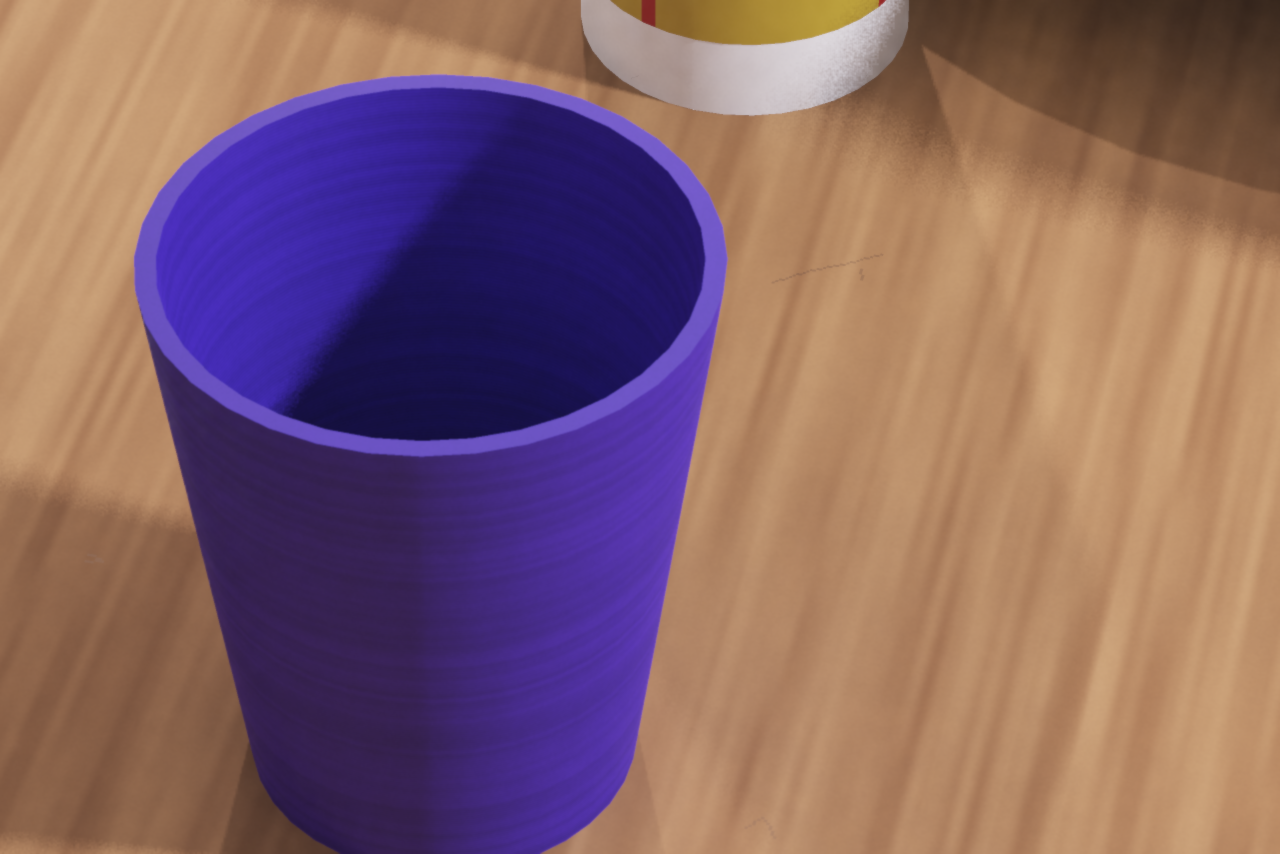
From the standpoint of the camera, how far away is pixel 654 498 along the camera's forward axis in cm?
75.6

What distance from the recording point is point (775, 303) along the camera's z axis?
2.920ft

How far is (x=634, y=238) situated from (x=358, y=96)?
44mm

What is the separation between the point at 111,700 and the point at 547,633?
0.301 feet

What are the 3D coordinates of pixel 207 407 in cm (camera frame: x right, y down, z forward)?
(-5.8, -0.3, 73.6)

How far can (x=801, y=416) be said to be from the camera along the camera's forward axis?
869 millimetres

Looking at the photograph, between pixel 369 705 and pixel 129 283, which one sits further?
pixel 129 283

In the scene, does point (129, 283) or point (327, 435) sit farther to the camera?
point (129, 283)

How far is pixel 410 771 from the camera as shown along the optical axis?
77.7 centimetres

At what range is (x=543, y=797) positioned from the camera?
0.79 m

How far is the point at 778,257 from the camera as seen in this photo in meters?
0.90

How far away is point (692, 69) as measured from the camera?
0.92 metres

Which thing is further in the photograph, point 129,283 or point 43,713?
point 129,283

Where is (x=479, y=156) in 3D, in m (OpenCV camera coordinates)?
(-0.023, -0.039, 0.789)

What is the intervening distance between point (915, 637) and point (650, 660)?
2.14 inches

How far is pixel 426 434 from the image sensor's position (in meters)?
0.82

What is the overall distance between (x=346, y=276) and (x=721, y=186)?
12.9 centimetres
